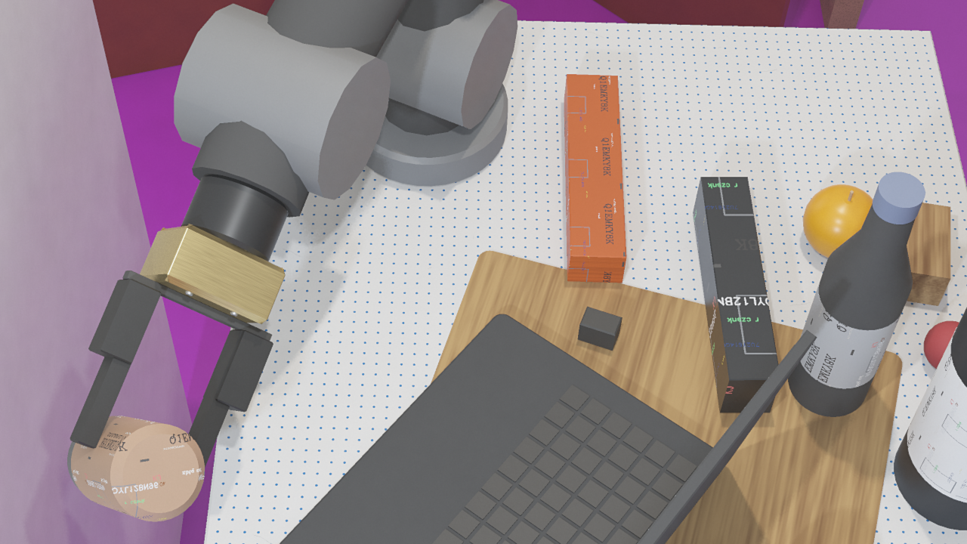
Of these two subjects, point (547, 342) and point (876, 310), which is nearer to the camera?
point (876, 310)

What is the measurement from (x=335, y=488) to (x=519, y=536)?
13.5cm

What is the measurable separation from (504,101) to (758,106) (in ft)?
0.75

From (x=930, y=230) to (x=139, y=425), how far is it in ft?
2.08

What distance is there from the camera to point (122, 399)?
1571mm

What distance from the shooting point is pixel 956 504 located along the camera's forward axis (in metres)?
1.09

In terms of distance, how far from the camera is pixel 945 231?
123.0cm

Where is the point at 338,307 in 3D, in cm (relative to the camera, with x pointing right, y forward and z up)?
(-11.3, 121.5, -2.7)

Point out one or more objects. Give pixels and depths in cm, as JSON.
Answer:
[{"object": "block", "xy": [599, 328], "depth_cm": 118.1}, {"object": "bottle", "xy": [859, 303], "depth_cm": 105.4}]

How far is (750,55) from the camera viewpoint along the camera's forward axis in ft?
4.56

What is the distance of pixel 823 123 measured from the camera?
52.95 inches

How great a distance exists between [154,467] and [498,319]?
323 mm

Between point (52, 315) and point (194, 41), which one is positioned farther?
point (52, 315)

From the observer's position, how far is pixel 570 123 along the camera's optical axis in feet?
4.22

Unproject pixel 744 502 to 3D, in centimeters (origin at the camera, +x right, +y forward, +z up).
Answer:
(18.8, 112.2, -16.6)

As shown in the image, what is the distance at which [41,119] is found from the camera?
1241 millimetres

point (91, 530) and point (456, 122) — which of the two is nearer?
point (456, 122)

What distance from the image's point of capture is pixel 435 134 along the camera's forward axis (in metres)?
1.28
